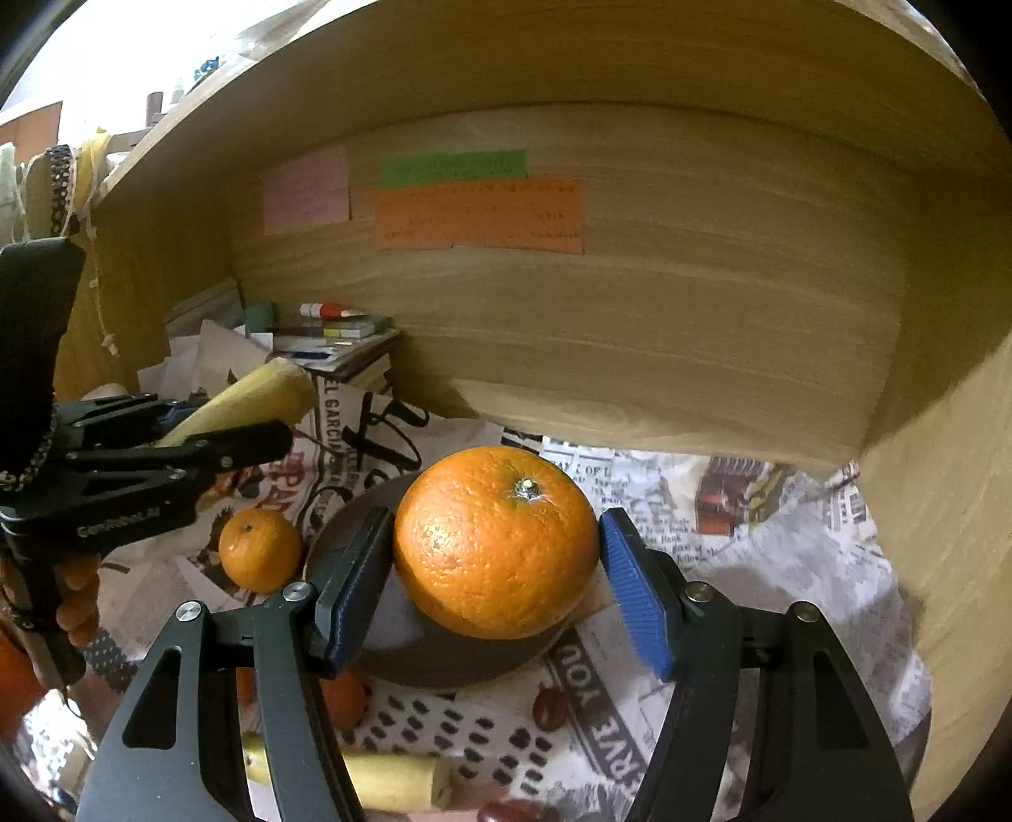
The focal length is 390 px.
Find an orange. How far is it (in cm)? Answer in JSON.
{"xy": [497, 549], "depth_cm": 9.0}
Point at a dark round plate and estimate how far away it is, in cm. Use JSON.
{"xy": [405, 649], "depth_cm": 20.6}
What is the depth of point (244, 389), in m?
0.154
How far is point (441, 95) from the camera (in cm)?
23.1
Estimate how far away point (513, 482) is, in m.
0.105
